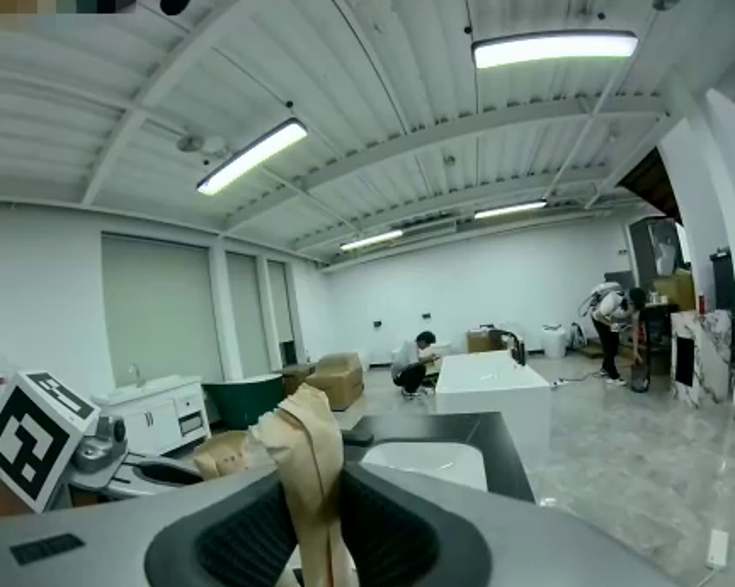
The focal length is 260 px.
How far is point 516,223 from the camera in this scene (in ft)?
16.092

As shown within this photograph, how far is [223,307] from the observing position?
3578mm

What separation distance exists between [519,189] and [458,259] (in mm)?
1793

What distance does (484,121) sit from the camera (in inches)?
98.07

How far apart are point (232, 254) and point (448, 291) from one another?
4.252m

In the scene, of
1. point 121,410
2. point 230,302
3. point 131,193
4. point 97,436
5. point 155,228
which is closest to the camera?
point 97,436

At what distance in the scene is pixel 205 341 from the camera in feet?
10.707

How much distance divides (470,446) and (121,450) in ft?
2.409

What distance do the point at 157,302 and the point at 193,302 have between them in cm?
57.1

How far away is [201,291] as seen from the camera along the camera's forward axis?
3389 millimetres

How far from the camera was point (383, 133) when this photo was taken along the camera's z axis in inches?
106.05

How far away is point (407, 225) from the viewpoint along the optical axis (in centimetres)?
538.8

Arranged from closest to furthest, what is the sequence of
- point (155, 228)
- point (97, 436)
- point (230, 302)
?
point (97, 436) < point (155, 228) < point (230, 302)

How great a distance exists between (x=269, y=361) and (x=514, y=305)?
4.972 meters

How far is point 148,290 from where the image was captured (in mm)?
2581

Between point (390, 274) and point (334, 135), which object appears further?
point (390, 274)

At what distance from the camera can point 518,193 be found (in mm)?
4114

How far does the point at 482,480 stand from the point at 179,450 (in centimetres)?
315.4

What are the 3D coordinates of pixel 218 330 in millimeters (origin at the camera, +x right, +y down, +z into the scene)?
(-2285, 531, 3505)

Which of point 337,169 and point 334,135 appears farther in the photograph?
point 337,169

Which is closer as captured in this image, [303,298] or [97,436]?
[97,436]

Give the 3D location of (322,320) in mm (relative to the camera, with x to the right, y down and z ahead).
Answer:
(-987, 594, 5582)

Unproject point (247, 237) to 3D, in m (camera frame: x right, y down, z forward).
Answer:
(-2.009, -1.016, 4.099)
